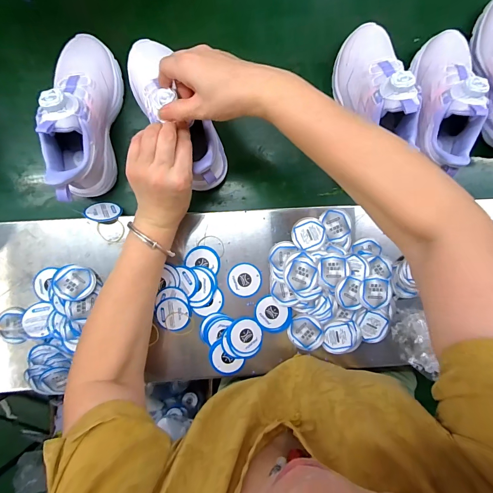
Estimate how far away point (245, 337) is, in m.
0.428
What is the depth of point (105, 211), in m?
0.433
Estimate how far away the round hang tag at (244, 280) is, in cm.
43.5
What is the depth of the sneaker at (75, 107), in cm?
39.3
